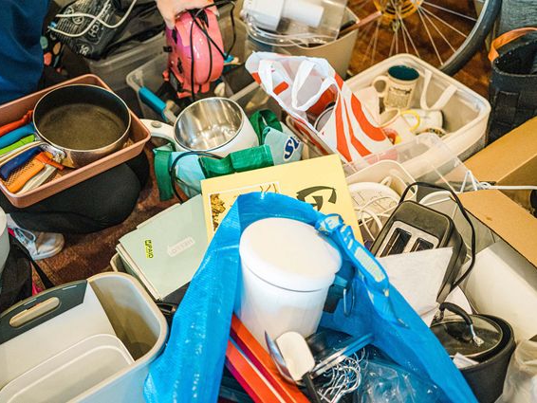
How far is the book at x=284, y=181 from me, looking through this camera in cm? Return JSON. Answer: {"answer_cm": 140}
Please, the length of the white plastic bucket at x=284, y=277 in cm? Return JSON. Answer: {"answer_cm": 19}
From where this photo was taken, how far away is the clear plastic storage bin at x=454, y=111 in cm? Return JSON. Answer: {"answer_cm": 174}
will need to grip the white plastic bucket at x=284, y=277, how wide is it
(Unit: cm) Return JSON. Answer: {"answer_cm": 13}
